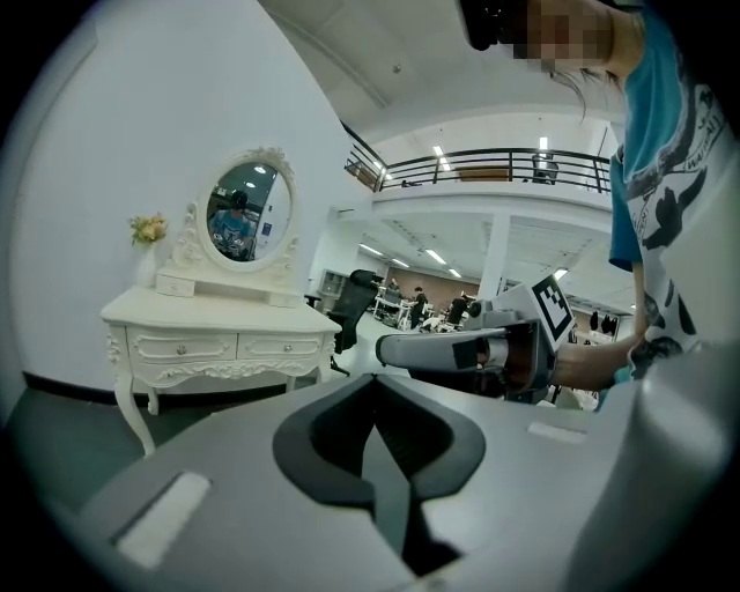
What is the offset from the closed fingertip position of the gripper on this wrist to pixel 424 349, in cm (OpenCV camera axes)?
(3.1, -1.1, 1.4)

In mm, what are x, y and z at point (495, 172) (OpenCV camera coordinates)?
(1872, -1838, 2017)

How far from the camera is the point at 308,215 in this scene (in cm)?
101.0

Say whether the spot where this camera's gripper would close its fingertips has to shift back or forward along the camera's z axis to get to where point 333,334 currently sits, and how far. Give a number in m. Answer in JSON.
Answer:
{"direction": "forward", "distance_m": 0.778}

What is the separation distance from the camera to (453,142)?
3.265 m

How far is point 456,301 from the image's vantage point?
479.7 centimetres

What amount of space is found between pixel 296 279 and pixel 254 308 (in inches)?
14.19

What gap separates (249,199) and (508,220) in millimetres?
2606

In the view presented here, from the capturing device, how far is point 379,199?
3055mm

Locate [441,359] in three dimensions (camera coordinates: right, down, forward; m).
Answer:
(0.051, 0.049, 0.120)

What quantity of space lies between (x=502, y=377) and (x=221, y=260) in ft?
3.542

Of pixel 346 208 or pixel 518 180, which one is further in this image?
pixel 346 208

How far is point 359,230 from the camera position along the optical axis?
4.597 metres

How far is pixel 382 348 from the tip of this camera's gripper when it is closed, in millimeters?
27

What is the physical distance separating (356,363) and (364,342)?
2.914ft

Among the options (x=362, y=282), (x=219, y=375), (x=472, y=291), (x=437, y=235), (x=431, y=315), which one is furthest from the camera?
(x=431, y=315)

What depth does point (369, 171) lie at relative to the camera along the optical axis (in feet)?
10.530

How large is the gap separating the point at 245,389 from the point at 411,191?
329.7 cm

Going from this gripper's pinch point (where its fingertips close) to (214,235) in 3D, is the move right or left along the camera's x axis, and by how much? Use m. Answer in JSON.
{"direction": "left", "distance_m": 0.792}

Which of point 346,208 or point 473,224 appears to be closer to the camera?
point 473,224

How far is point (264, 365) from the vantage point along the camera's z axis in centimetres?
63.4

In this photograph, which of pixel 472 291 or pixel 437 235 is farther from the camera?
pixel 472 291

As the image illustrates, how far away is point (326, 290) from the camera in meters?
4.333

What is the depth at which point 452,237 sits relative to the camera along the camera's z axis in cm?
352.9

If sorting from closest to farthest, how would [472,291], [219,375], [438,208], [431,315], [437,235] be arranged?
[219,375] < [438,208] < [437,235] < [472,291] < [431,315]

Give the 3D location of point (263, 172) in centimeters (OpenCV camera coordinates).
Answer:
(-59.5, -65.9, 75.0)

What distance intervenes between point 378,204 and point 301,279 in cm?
269.2
